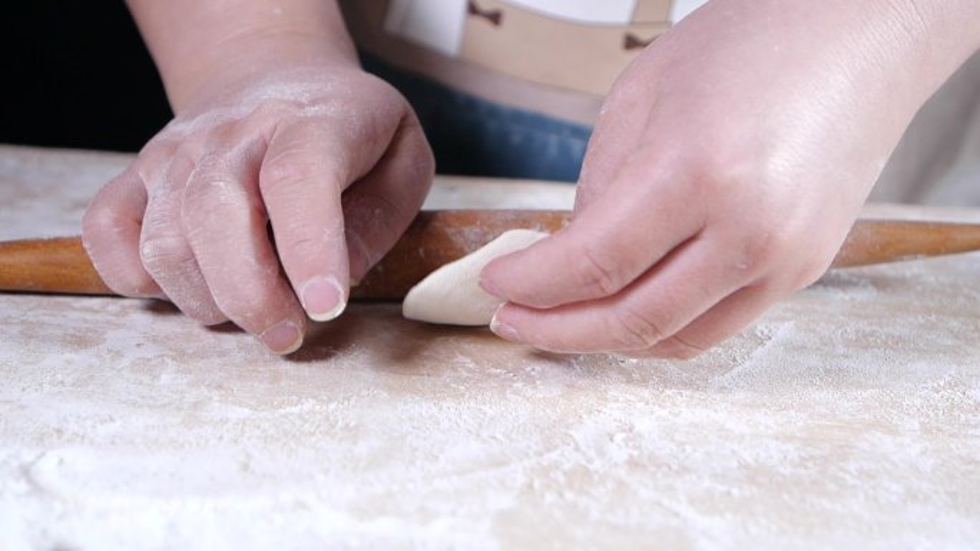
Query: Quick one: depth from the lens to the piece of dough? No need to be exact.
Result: 39 cm
